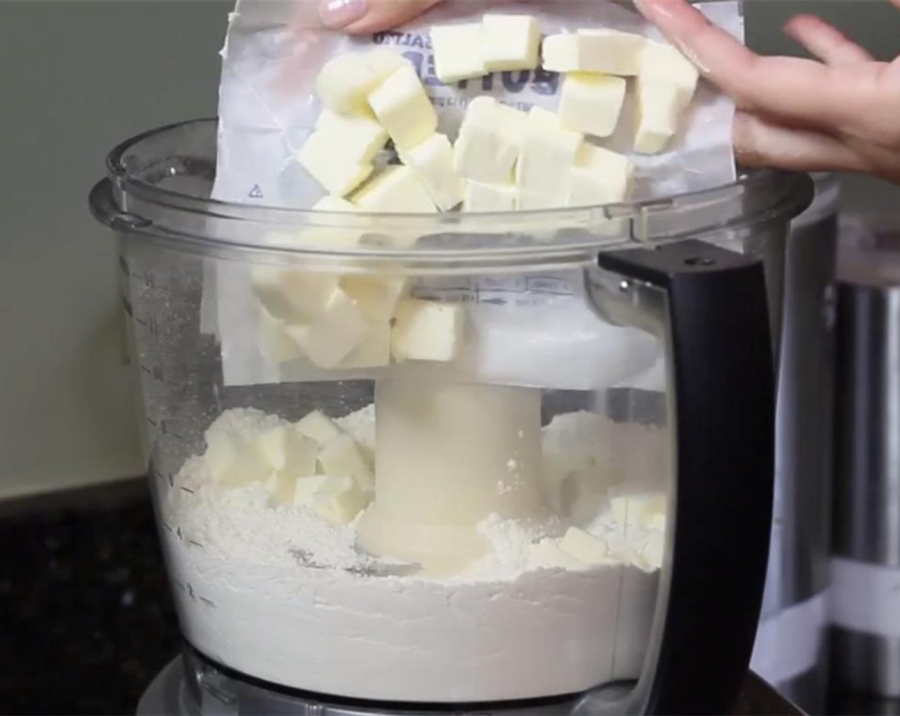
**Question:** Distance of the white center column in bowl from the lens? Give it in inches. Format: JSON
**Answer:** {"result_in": 24.0}

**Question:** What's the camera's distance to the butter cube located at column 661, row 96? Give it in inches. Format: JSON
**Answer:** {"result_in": 23.5}

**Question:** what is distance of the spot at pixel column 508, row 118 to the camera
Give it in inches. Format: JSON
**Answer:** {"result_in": 23.3}

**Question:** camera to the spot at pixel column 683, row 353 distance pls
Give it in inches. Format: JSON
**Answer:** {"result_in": 21.5}

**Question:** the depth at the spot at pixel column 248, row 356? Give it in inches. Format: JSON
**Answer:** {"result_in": 24.1}

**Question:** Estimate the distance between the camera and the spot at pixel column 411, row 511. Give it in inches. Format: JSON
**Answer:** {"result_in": 24.1}

